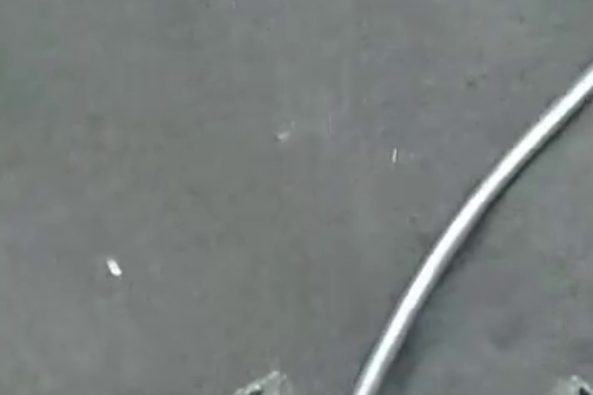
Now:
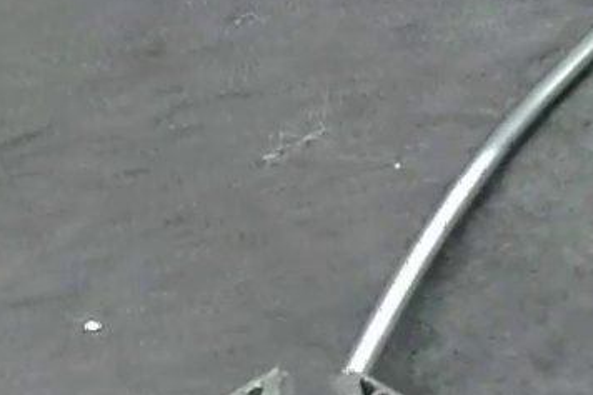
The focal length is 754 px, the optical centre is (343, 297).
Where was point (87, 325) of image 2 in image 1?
[110, 269]
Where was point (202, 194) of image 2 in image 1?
[221, 159]
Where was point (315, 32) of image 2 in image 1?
[335, 24]
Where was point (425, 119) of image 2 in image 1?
[424, 117]
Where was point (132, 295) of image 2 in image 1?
[152, 243]
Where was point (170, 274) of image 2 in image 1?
[188, 228]
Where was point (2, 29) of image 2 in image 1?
out of view
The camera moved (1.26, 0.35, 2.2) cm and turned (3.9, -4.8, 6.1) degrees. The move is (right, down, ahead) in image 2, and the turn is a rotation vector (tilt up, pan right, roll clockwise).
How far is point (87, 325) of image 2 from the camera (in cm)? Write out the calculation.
Same point in image 1: (110, 269)
Lens distortion: small
With the camera's turn undone = (110, 269) rotated by (-3.9, 4.8, -6.1) degrees = (178, 341)
Parallax in x = 178 - 87 = 91 px
Pixels from centre = 178 - 343 = -165 px
Depth = (focal length · move right - pixels from centre · move ahead) / parallax = (754 · 1.26 - (-165) · 2.2) / 91 = (950.04 - (-363)) / 91 = 1313.04 / 91 = 14.4 cm
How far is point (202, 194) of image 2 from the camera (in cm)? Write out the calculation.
Same point in image 1: (221, 159)
Lens distortion: small
With the camera's turn undone = (221, 159) rotated by (-3.9, 4.8, -6.1) degrees = (275, 223)
Parallax in x = 275 - 202 = 73 px
Pixels from centre = 275 - 343 = -68 px
Depth = (focal length · move right - pixels from centre · move ahead) / parallax = (754 · 1.26 - (-68) · 2.2) / 73 = (950.04 - (-149.6)) / 73 = 1099.64 / 73 = 15.1 cm
